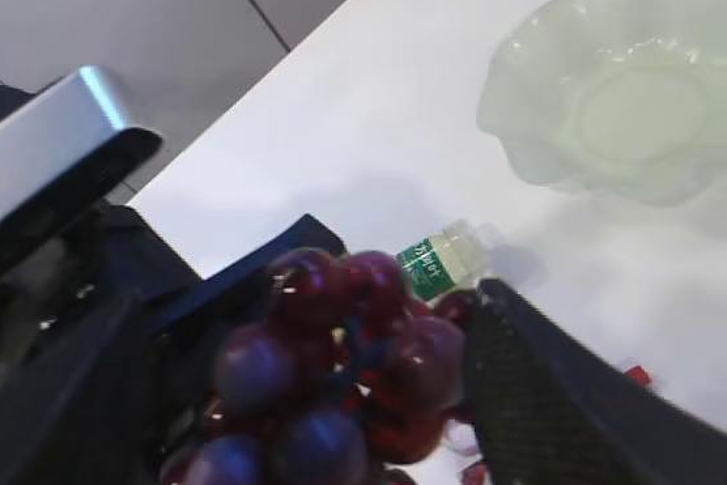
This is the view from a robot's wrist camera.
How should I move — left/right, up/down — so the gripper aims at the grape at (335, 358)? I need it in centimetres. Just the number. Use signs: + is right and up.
+0.7, -2.6
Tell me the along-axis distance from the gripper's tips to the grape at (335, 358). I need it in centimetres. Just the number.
1.3
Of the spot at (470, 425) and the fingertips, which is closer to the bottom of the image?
the spot at (470, 425)
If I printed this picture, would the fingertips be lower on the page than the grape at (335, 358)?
no
